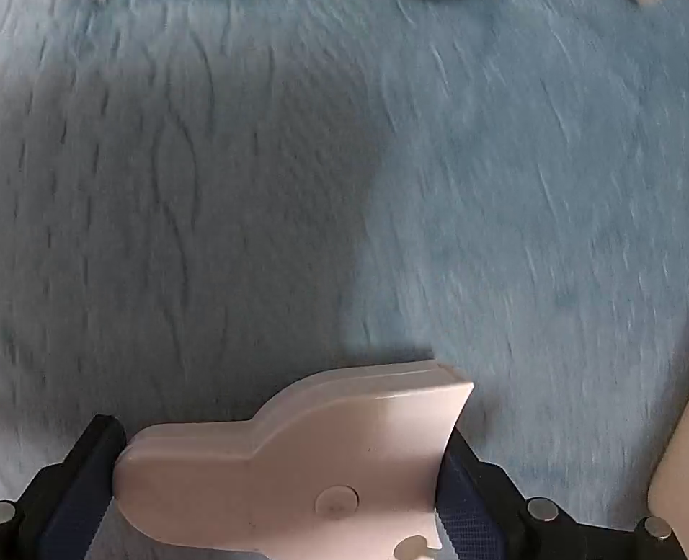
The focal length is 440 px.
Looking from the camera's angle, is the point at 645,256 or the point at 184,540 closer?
the point at 184,540

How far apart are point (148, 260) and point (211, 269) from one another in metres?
0.016

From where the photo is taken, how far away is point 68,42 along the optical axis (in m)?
0.084

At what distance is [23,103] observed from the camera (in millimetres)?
85

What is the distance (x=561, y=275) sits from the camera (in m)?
0.118

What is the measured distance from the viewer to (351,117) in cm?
10.0

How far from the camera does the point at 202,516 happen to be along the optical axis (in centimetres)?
8.5

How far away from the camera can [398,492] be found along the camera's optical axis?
0.086 metres

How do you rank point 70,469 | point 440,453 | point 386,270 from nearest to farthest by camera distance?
point 70,469
point 440,453
point 386,270

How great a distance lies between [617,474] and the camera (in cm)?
14.3

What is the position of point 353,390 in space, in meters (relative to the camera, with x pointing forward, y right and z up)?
(0.084, 0.002, -0.021)

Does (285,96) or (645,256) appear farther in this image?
(645,256)

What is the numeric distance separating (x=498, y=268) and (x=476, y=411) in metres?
0.042

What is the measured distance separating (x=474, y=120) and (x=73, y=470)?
0.119 metres

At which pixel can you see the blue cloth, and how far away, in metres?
(192, 167), 0.097 metres

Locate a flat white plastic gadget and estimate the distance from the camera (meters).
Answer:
(302, 470), 0.082 meters

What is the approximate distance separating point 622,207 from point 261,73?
110mm

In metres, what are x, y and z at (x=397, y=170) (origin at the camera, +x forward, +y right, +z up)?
(0.105, 0.013, 0.026)

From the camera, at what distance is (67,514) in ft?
0.185
